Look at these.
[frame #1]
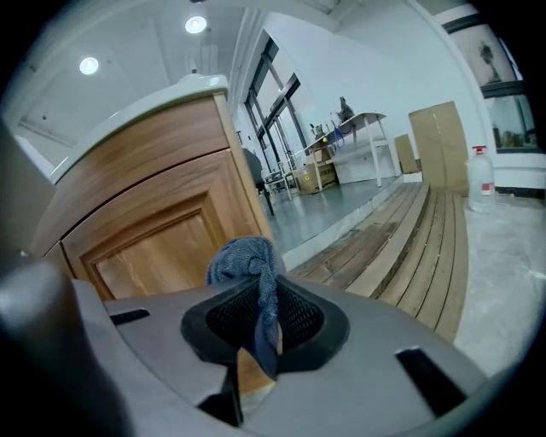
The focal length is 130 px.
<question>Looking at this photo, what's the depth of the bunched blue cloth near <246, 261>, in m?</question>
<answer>0.10</answer>
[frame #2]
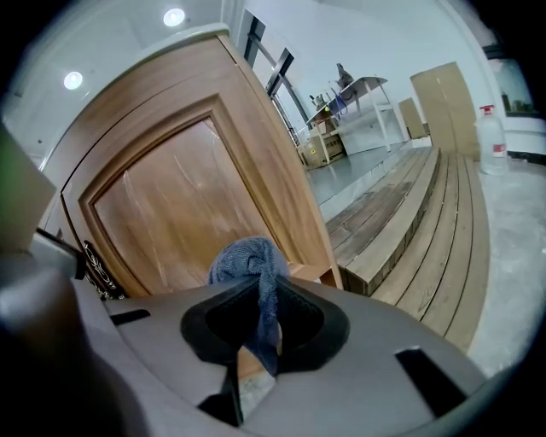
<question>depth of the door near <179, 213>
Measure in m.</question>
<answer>0.11</answer>
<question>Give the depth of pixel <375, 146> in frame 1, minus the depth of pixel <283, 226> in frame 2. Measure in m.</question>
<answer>0.88</answer>
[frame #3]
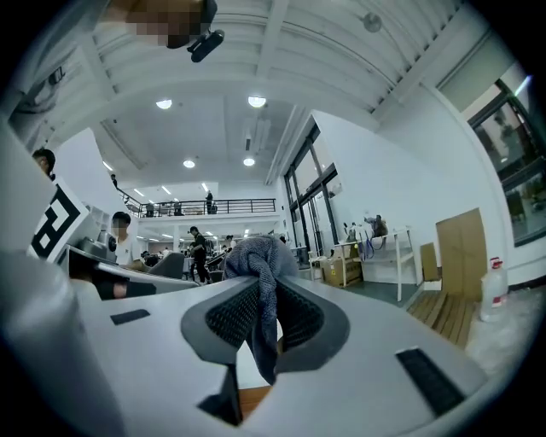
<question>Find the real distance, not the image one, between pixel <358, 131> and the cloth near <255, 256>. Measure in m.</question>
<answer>3.09</answer>
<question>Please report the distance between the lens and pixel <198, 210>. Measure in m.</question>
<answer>5.90</answer>
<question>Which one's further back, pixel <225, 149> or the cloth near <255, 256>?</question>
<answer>pixel <225, 149></answer>
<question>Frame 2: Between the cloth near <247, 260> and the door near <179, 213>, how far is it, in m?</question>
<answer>0.08</answer>
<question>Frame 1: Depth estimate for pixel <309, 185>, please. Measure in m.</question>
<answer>2.08</answer>
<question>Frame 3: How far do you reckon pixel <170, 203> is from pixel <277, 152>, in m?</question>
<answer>5.86</answer>
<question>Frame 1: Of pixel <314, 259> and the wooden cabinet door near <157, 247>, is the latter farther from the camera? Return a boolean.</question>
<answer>False</answer>
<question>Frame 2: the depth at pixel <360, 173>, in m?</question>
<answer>0.76</answer>
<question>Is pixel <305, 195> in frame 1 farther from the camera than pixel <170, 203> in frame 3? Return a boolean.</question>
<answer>False</answer>
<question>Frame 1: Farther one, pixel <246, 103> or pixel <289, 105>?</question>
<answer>pixel <246, 103></answer>
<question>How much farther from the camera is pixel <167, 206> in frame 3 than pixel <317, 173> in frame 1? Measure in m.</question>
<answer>3.55</answer>
